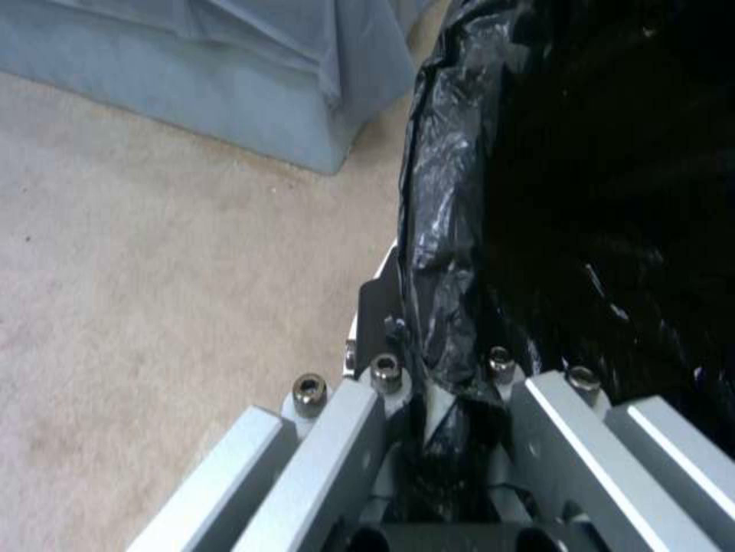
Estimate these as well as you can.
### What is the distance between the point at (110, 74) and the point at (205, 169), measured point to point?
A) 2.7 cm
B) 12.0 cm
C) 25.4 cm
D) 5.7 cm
C) 25.4 cm

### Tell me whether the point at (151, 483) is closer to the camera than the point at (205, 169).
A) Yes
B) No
A) Yes

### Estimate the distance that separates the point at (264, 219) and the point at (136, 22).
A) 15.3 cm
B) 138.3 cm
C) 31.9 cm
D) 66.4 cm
C) 31.9 cm

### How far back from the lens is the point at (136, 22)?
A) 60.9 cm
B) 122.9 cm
A) 60.9 cm

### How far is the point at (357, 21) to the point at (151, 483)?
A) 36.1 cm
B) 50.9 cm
B) 50.9 cm

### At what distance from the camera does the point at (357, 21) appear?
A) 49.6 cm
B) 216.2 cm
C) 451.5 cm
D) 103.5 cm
A) 49.6 cm

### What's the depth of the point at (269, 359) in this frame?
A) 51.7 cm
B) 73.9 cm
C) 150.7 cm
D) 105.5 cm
A) 51.7 cm

